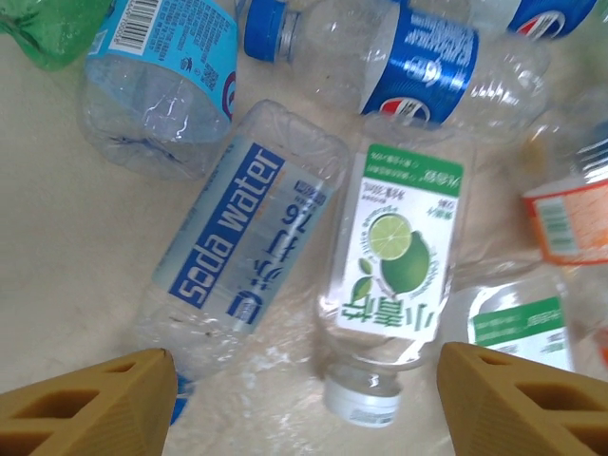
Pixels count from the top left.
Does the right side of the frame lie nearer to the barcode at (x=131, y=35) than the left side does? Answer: No.
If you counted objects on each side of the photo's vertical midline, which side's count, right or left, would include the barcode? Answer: Left.
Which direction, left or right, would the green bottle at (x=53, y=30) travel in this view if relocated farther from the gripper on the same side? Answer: Left.
